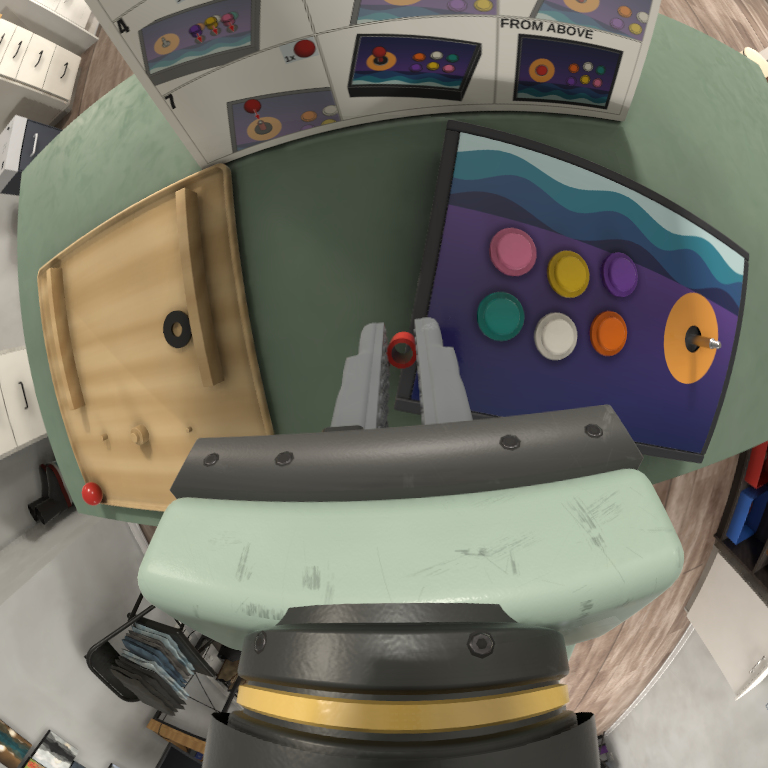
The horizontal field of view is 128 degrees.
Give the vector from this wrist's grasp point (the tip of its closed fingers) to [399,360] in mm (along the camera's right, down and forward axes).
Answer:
(-1, 11, -3)

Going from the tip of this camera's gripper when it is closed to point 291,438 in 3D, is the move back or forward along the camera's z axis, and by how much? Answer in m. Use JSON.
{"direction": "back", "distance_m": 0.082}

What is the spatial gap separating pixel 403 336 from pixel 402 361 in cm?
1.2

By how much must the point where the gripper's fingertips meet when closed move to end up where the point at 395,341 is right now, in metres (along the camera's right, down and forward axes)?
(-0.003, 0.003, -0.013)

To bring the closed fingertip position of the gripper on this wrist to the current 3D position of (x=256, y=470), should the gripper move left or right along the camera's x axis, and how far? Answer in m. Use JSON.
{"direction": "left", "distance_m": 0.037}

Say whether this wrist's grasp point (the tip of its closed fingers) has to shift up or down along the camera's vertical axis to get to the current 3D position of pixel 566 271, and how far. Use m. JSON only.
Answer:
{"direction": "up", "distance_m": 0.056}

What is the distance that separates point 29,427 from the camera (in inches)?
34.85

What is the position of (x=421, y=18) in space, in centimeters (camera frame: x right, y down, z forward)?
(2.7, -26.0, 14.2)

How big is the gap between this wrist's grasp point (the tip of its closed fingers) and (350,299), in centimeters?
13.5

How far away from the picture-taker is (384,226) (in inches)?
10.44

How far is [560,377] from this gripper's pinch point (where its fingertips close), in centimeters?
13.9

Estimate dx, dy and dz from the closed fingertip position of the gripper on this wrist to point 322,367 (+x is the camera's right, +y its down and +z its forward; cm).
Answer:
(-6.3, 0.7, 13.6)

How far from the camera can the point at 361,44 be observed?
0.163 metres

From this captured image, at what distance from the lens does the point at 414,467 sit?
0.224 ft

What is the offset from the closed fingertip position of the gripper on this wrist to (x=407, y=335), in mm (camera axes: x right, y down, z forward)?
(3, -2, 2)

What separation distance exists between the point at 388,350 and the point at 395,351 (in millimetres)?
24

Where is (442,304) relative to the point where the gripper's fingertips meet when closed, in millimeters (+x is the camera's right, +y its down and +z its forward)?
(31, -32, 63)

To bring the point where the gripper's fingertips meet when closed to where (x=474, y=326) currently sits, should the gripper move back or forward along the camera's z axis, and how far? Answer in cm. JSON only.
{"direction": "forward", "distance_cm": 6.4}

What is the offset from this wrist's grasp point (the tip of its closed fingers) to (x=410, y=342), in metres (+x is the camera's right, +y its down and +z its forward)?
(0.003, 0.003, -0.013)

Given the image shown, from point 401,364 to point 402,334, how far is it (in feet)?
0.066
